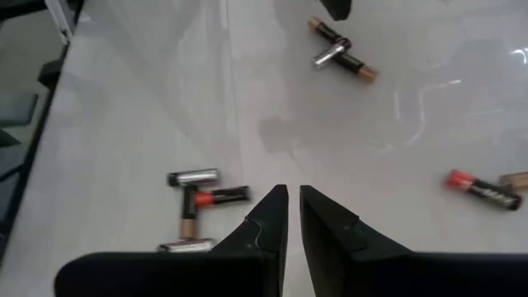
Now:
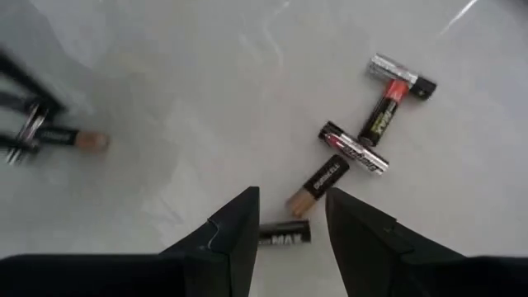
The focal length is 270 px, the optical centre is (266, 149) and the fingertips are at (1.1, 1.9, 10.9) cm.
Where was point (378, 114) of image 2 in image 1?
out of view
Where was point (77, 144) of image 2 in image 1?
[359, 71]
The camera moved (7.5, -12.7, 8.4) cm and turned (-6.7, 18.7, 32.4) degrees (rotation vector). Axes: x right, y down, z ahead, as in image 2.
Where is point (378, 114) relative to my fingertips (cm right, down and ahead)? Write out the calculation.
In image 1: out of view, so can't triangulate
Depth ≈ 18.2 cm
Right of the camera = (x - centre x) × depth / focal length = (378 - 266) × 18.2 / 270 = 7.5 cm
Down from the camera = (y - centre y) × depth / focal length = (114 - 149) × 18.2 / 270 = -2.4 cm
From the fingertips = (right, down, depth) - fingertips = (7.5, -2.4, 18.2) - (1.1, 1.9, 10.9) = (6.4, -4.3, 7.3) cm
Would closing now pinch that exact spot? no
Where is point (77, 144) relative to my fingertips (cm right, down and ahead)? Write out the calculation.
In image 1: (359, 71)
Lens distortion: small
Without the rotation = (359, 71) rotated by (6.7, -18.7, -32.4) degrees = (209, 25)
Parallax in x = 209 - 77 = 132 px
Pixels from centre = 209 - 266 = -57 px
Depth = (focal length × move right - pixels from centre × move ahead) / parallax = (270 × 7.5 - (-57) × 8.4) / 132 = (2025 - (-478.8)) / 132 = 2503.8 / 132 = 19.0 cm
Right of the camera ≈ -13.5 cm
Down from the camera ≈ -0.3 cm
From the fingertips = (right, down, depth) - fingertips = (-13.5, -0.3, 19.0) - (1.1, 1.9, 10.9) = (-14.6, -2.2, 8.1) cm
Would closing now pinch that exact spot? no
